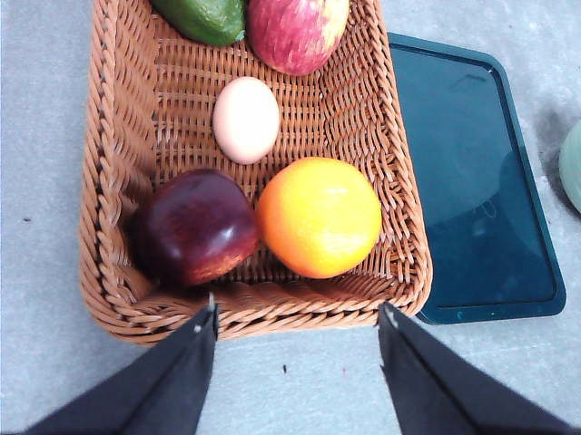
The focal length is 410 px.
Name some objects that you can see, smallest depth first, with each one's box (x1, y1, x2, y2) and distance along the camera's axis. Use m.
dark red apple: [133, 169, 259, 286]; 0.209 m
orange fruit: [257, 158, 381, 278]; 0.236 m
egg: [212, 77, 280, 164]; 0.266 m
dark red apple: [246, 0, 350, 75]; 0.283 m
brown wicker basket: [80, 0, 431, 344]; 0.284 m
green avocado: [150, 0, 245, 46]; 0.285 m
dark blue tray: [389, 34, 566, 324]; 0.366 m

